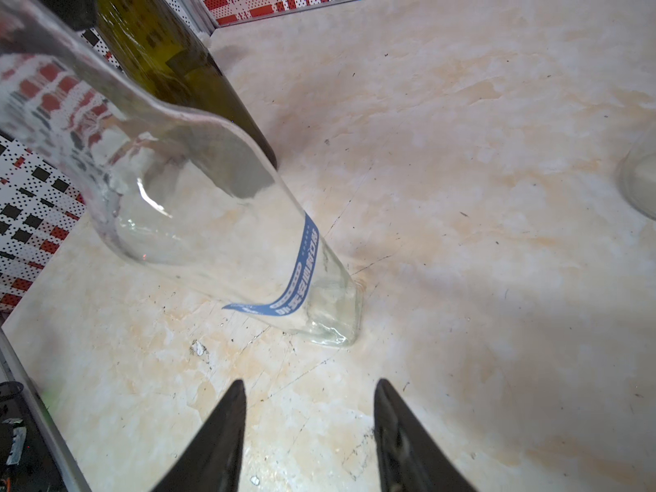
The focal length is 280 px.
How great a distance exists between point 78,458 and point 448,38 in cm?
62.7

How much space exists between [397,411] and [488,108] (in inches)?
12.20

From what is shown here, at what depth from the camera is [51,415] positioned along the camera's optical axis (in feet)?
1.036

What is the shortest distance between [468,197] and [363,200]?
0.097m

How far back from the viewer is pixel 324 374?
0.783 ft

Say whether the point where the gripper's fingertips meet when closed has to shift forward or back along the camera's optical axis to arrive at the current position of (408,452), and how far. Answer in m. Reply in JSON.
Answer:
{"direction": "back", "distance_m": 0.021}

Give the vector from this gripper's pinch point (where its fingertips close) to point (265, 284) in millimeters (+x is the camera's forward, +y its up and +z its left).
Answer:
(26, 33, 21)

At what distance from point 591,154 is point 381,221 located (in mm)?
174

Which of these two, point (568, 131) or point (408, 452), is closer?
point (408, 452)

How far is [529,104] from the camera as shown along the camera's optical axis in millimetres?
282

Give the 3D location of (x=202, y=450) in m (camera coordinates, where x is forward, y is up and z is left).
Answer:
(0.065, -0.047, 0.031)

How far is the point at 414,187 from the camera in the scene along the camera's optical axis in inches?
11.21

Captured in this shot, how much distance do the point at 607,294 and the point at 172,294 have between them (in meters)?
0.406

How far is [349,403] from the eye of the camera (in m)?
0.224

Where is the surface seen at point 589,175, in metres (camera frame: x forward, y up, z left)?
(0.239, 0.053, -0.209)

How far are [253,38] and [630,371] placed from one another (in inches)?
26.46

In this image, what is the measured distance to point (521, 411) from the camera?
0.634 feet

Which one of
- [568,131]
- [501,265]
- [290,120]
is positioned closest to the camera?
[501,265]

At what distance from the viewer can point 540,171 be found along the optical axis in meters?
0.252

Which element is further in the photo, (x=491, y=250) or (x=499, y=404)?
(x=491, y=250)

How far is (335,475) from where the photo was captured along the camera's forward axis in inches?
8.17

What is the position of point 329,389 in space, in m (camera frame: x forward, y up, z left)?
(0.233, -0.111, 0.000)

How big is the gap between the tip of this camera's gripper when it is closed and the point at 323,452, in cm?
15.6

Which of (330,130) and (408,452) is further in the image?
(330,130)

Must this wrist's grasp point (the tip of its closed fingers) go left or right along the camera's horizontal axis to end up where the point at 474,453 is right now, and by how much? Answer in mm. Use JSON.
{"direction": "right", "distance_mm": 103}

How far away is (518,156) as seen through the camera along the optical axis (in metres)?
0.264

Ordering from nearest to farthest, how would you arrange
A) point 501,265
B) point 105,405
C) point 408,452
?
point 408,452
point 501,265
point 105,405
